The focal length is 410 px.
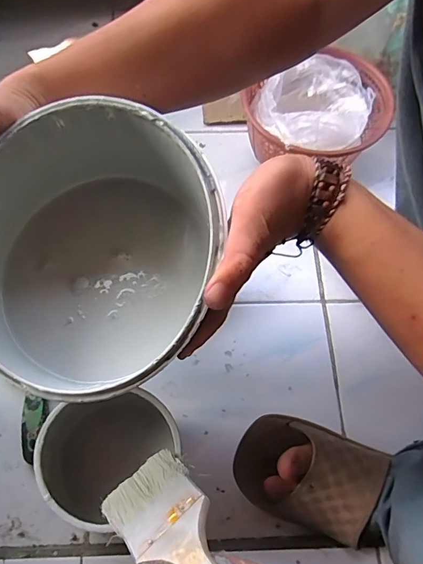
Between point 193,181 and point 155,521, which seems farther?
point 193,181

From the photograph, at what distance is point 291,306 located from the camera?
22.10 inches

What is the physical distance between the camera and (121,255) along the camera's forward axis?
337 millimetres

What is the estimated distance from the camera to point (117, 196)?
0.366m

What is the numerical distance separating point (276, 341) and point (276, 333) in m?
0.011

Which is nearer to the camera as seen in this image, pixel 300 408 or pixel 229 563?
pixel 229 563

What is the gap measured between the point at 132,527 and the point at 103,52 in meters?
0.339

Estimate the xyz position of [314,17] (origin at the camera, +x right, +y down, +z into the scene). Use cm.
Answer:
(6.6, -17.4, 31.9)

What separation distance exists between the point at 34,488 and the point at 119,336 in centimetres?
25.7

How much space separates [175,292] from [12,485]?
311 millimetres

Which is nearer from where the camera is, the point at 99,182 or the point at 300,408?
the point at 99,182

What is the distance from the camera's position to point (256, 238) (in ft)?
0.807

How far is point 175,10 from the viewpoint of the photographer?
0.303 metres

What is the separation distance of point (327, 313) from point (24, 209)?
0.395 meters

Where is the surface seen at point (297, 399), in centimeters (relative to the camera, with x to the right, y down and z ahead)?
(10.4, 14.7, 50.2)

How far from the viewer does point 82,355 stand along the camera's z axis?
295 millimetres

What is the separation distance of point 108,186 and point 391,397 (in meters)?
0.417

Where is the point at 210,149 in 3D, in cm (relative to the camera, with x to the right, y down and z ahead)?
(-0.5, -20.1, 69.3)

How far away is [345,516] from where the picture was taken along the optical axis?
0.382 metres

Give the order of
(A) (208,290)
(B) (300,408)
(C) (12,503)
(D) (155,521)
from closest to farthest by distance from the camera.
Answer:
(A) (208,290) → (D) (155,521) → (C) (12,503) → (B) (300,408)

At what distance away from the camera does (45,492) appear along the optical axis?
1.022ft

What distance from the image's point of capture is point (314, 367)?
523 millimetres

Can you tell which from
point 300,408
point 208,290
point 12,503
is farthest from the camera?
point 300,408
